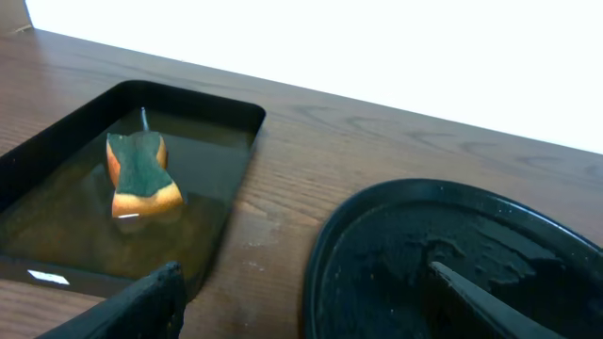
Relative to the camera, the surface at (31,54) sits at a depth of 0.485 m.
Straight-line distance, the surface at (290,125) to the surface at (236,194): 0.175 m.
Measured from the camera, the surface at (236,38) sits behind the surface at (236,194) by 0.216 m.
The surface at (429,225) sits 0.334 m from the camera.
As for the surface at (290,125) and the surface at (75,185), the farther away is the surface at (290,125).
As the crow flies, the surface at (31,54) to the surface at (429,225) is 0.642 m.
The image puts the surface at (439,282) at a depth of 0.085 m.
